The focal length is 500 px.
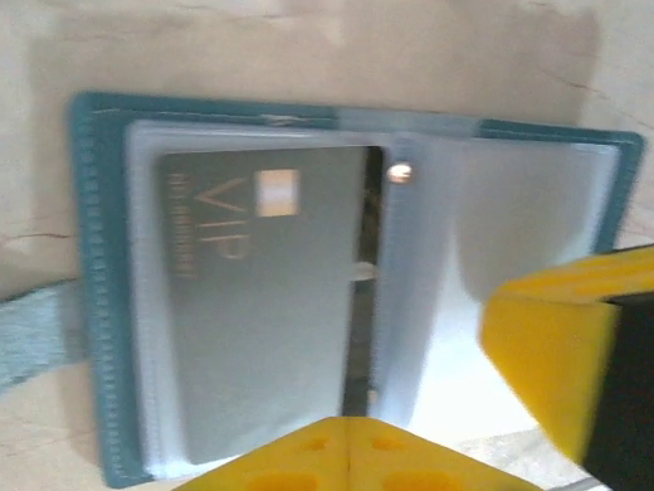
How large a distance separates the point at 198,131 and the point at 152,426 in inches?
2.95

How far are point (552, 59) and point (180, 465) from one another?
15.5 centimetres

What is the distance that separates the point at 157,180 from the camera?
105 mm

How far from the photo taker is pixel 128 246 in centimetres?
11.0

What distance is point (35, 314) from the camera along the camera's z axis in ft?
0.361

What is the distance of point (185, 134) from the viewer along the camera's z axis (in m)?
0.105

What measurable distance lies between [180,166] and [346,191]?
3.9 cm

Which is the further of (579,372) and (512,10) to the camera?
(512,10)

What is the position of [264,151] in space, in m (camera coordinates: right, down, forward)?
(-0.014, -0.021, 0.111)

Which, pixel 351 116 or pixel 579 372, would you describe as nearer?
pixel 579 372

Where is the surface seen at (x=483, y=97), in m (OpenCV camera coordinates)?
(0.044, -0.041, 0.137)

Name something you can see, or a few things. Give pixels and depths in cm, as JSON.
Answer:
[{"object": "dark strip", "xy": [360, 331], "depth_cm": 13.9}, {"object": "grey credit card marked VIP", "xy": [264, 293], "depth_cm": 12.3}]

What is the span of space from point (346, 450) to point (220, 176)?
0.208 ft

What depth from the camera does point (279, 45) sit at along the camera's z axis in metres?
0.112

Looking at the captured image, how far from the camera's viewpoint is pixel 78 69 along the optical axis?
100 millimetres

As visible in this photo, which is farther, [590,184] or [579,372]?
[590,184]

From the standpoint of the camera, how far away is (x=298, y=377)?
0.135 m

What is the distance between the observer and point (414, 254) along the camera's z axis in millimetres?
130
